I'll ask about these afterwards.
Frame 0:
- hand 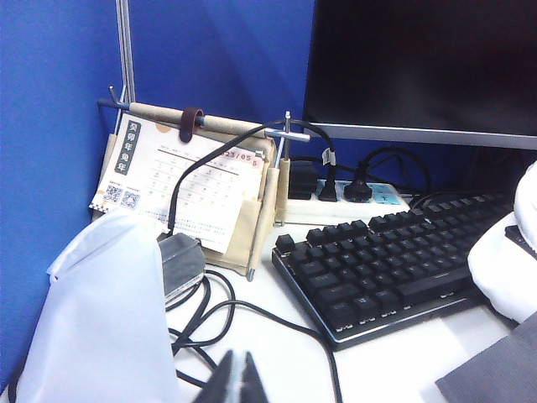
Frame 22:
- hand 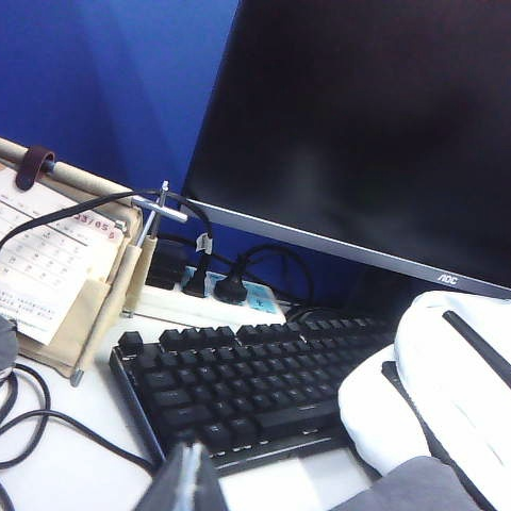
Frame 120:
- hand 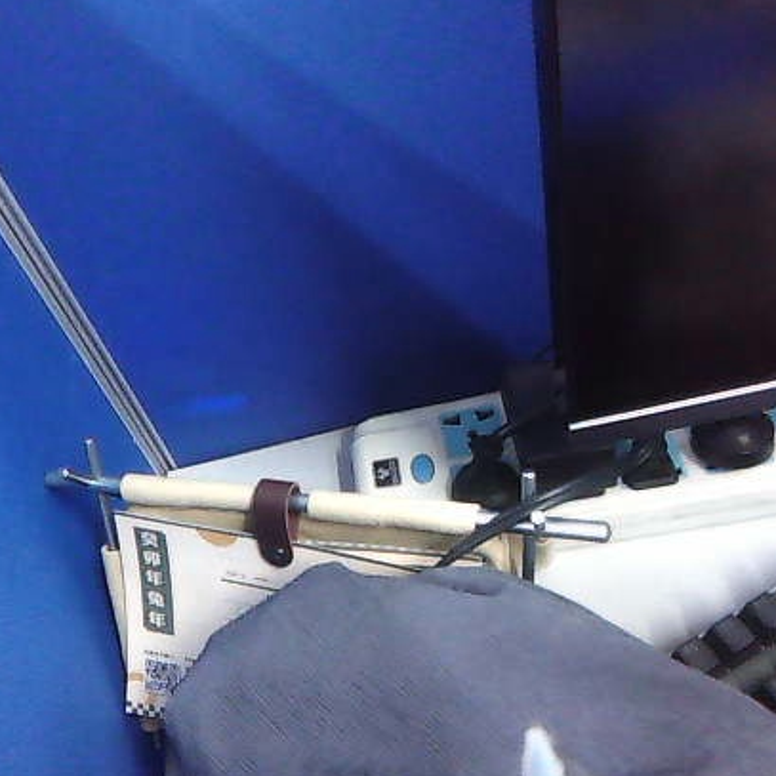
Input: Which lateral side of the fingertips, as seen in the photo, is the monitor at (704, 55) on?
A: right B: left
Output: A: right
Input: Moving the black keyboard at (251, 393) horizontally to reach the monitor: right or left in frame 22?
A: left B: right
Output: B: right
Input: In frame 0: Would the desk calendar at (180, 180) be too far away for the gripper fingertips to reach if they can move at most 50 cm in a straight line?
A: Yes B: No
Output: B: No
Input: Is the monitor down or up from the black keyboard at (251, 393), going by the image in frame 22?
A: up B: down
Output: A: up
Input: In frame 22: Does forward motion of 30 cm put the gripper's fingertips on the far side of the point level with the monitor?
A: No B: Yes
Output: A: No
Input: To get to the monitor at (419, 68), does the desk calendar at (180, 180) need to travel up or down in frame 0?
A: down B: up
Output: B: up
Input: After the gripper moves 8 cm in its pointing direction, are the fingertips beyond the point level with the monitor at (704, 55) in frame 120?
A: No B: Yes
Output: A: No
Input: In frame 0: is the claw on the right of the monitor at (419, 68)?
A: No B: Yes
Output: A: No
